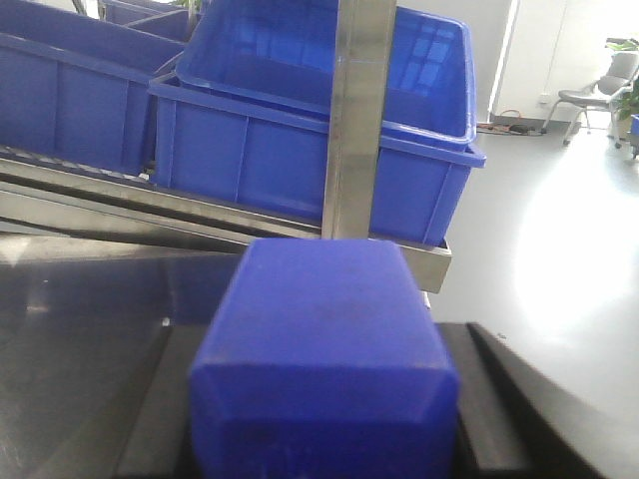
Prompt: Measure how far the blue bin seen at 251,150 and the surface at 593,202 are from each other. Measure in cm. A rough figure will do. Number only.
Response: 287

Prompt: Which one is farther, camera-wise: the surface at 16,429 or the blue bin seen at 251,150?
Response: blue bin seen at 251,150

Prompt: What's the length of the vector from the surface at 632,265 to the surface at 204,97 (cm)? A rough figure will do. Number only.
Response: 232

